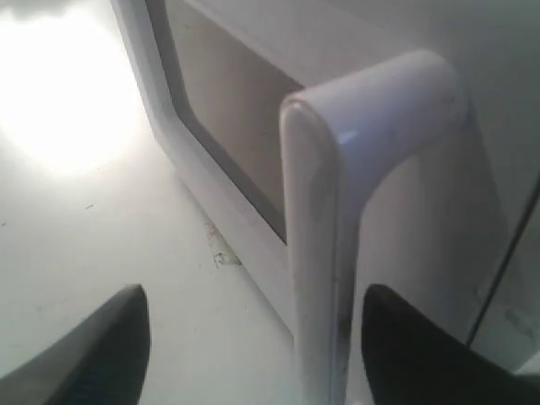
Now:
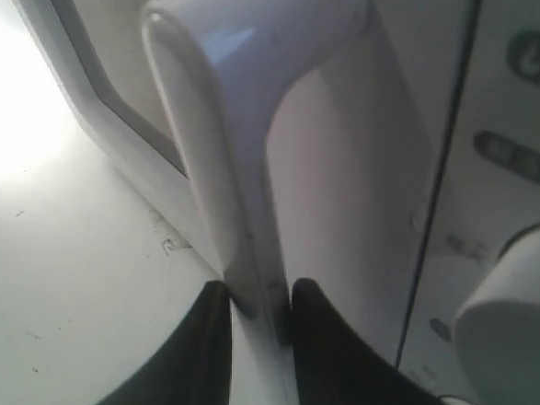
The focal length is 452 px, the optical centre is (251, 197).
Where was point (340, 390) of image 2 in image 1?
on the gripper
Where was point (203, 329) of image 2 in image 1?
on the gripper
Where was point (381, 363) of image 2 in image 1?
on the gripper
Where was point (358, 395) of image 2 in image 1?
on the gripper
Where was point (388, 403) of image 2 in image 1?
on the gripper
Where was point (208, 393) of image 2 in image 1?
on the gripper
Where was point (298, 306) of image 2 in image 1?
on the gripper
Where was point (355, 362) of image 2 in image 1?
on the gripper
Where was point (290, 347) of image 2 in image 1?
moved
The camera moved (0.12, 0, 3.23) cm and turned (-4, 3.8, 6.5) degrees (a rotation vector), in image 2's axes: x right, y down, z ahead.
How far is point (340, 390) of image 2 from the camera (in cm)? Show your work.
Match in image 1: it moves with the camera, so can't triangulate
Estimated depth ≈ 7.1 cm
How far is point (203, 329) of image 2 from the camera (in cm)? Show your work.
Match in image 1: it moves with the camera, so can't triangulate
Estimated depth ≈ 9.3 cm
